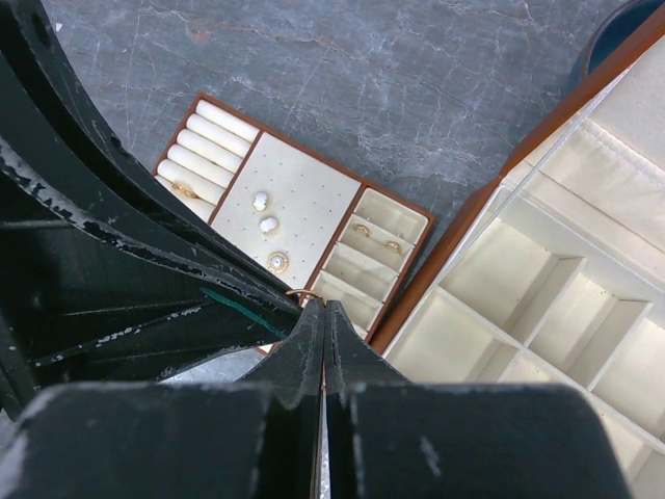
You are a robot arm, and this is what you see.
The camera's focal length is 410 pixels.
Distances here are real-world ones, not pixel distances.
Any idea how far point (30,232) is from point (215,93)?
290mm
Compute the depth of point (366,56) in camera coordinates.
345mm
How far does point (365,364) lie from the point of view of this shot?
85mm
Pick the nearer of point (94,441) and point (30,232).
point (94,441)
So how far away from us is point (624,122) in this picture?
214mm
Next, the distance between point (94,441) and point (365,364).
61mm
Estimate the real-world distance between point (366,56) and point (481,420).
361mm
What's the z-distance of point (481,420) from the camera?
32mm
